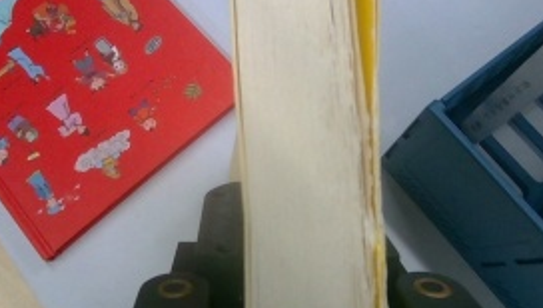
Operator: Need to know if point x=350, y=257 is further from the camera than point x=220, y=73.
Robot: Nope.
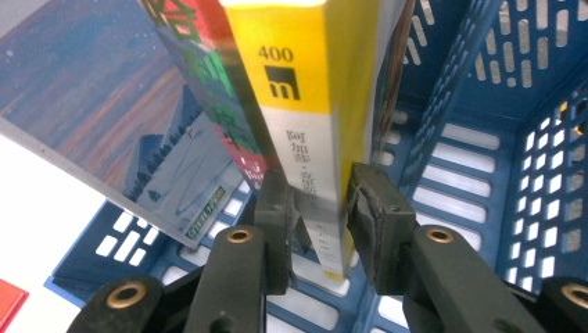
Operator: Need to know if point x=124, y=24 is further from the camera than point x=395, y=283.
Robot: Yep.
